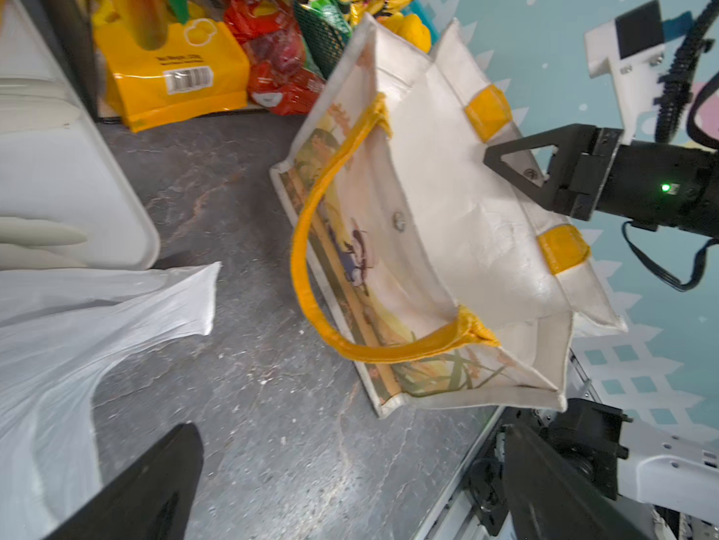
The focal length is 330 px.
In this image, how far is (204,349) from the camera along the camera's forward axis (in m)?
0.307

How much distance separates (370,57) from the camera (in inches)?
9.49

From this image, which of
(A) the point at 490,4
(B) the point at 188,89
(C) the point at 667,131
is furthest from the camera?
(A) the point at 490,4

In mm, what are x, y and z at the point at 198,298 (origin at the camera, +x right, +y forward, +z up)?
(-142, 284, -23)

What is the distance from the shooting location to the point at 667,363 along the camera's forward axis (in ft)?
1.917

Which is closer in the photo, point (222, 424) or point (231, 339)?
point (222, 424)

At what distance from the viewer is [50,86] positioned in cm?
28.1

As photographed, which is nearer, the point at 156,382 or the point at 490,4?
the point at 156,382

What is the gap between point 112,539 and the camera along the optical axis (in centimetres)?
6.3

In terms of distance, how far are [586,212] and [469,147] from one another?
109 mm

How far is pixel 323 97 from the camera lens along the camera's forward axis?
0.301 m

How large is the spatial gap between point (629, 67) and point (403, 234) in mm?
205

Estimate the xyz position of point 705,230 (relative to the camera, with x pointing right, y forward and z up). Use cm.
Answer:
(24.8, 24.1, 2.7)

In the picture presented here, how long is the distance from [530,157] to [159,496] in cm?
31.8

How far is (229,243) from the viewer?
1.163 ft

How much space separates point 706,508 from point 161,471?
0.485 meters

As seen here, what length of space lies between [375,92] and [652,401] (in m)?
0.735

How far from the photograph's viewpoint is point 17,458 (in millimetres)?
220

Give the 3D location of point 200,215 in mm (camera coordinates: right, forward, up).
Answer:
(-172, 346, 55)

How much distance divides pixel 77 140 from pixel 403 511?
48.2cm

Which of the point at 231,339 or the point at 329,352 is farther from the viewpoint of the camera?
the point at 329,352

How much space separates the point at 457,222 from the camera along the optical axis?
0.319m

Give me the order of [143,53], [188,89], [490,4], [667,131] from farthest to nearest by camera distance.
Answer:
[490,4], [188,89], [143,53], [667,131]
